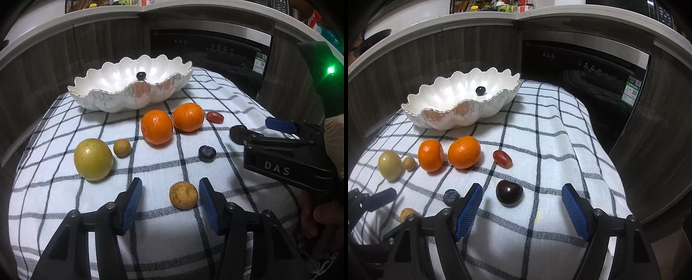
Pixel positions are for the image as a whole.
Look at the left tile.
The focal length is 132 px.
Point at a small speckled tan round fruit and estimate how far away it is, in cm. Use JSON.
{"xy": [183, 195], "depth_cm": 10.7}
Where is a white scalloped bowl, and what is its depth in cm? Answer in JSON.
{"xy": [112, 101], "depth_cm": 17.6}
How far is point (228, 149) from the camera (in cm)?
17.1
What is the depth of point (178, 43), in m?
0.49
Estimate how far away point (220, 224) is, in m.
0.06
